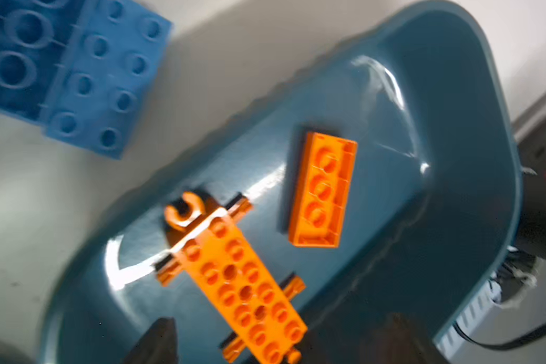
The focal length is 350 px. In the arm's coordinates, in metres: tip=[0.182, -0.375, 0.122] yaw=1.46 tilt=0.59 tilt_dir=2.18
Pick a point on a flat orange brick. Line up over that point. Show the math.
Flat orange brick: at (322, 190)
Spot straight below the gripper: (198, 228)
Error right in the picture: about 0.080 m
Error up in the picture: about 0.008 m
Picture right, in the arm's axes = (cos(yaw), sin(yaw)) = (cos(1.46), sin(1.46)) = (0.111, 0.994)
Picture up, in the arm's axes = (-sin(yaw), cos(yaw)) = (-0.994, 0.111)
Move = error right * picture right + error up * picture up = 0.080 * (0.111, 0.994) + 0.008 * (-0.994, 0.111) = (0.001, 0.080) m
New position = tip + move = (0.182, -0.375) + (0.001, 0.080) = (0.183, -0.295) m
Length of the move = sqrt(0.001^2 + 0.080^2) = 0.080 m
Lined up before moving (within 0.02 m)? 0.080 >= 0.02, so no
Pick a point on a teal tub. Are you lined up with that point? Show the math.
Teal tub: at (475, 129)
Spot straight below the gripper: (198, 228)
Error right in the picture: about 0.170 m
Error up in the picture: about 0.042 m
Picture right, in the arm's axes = (cos(yaw), sin(yaw)) = (cos(1.46), sin(1.46)) = (0.111, 0.994)
Picture up, in the arm's axes = (-sin(yaw), cos(yaw)) = (-0.994, 0.111)
Move = error right * picture right + error up * picture up = 0.170 * (0.111, 0.994) + 0.042 * (-0.994, 0.111) = (-0.023, 0.174) m
New position = tip + move = (0.182, -0.375) + (-0.023, 0.174) = (0.159, -0.201) m
Length of the move = sqrt((-0.023)^2 + 0.174^2) = 0.176 m
Lined up (within 0.02 m)? 0.176 >= 0.02, so no
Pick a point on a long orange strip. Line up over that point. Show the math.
Long orange strip: at (241, 293)
Spot straight below the gripper: (198, 228)
Error right in the picture: about 0.025 m
Error up in the picture: about -0.040 m
Picture right, in the arm's axes = (cos(yaw), sin(yaw)) = (cos(1.46), sin(1.46)) = (0.111, 0.994)
Picture up, in the arm's axes = (-sin(yaw), cos(yaw)) = (-0.994, 0.111)
Move = error right * picture right + error up * picture up = 0.025 * (0.111, 0.994) + (-0.040) * (-0.994, 0.111) = (0.043, 0.020) m
New position = tip + move = (0.182, -0.375) + (0.043, 0.020) = (0.225, -0.355) m
Length of the move = sqrt(0.043^2 + 0.020^2) = 0.047 m
Lined up before moving (within 0.02 m)? 0.047 >= 0.02, so no
